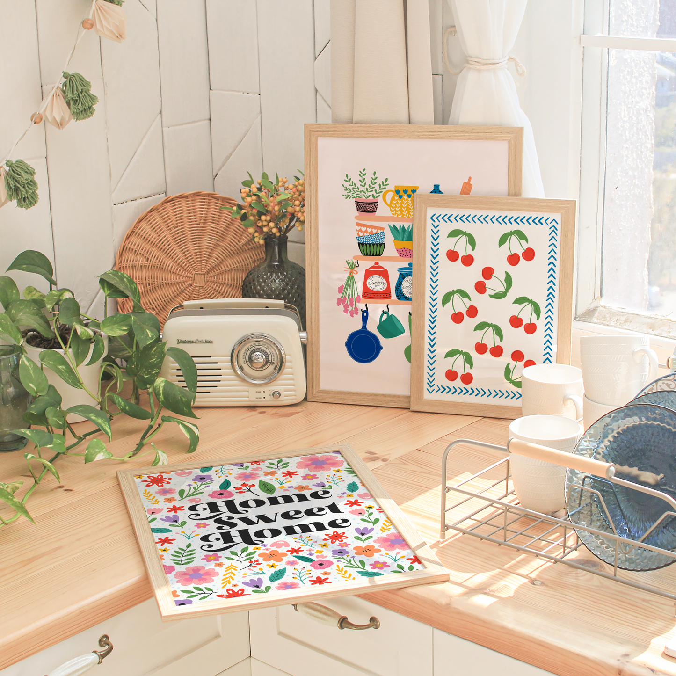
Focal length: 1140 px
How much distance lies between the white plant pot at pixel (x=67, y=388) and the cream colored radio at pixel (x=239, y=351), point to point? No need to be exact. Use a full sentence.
Going straight from the white plant pot at pixel (x=67, y=388) to the cream colored radio at pixel (x=239, y=351) covers 1 ft.
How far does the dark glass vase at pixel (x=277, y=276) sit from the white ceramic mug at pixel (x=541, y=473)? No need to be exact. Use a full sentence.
The real-world distance between the white ceramic mug at pixel (x=541, y=473) and the dark glass vase at pixel (x=277, y=276) is approximately 2 ft.
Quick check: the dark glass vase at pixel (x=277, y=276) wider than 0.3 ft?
Yes
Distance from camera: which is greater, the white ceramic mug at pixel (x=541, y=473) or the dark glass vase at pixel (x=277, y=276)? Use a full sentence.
Of the white ceramic mug at pixel (x=541, y=473) and the dark glass vase at pixel (x=277, y=276), the one with the larger depth is the dark glass vase.
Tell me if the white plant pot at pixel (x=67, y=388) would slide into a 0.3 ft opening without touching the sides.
No
